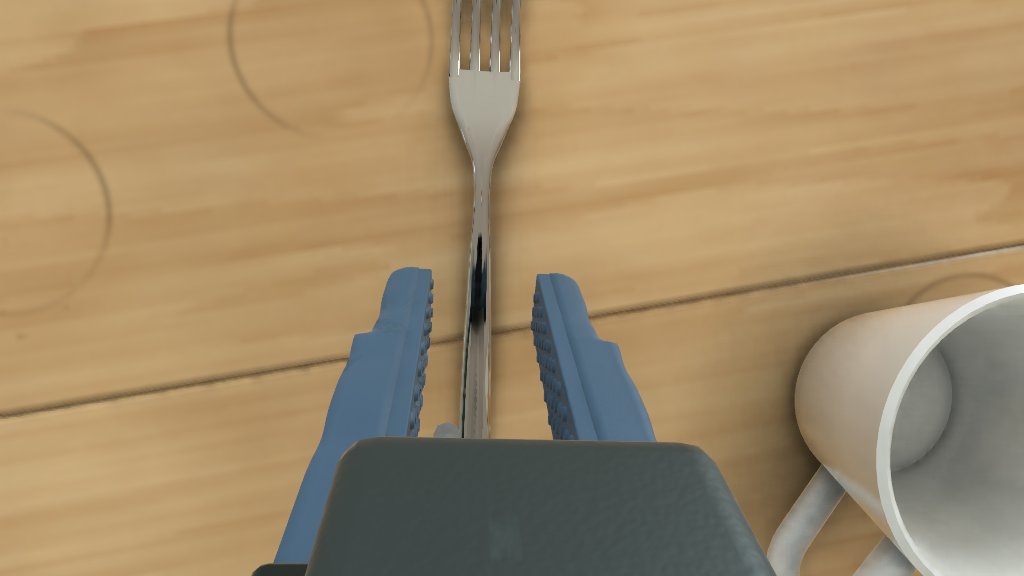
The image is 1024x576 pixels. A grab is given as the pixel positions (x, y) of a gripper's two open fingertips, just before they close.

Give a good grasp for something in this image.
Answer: [[435, 253], [521, 253]]

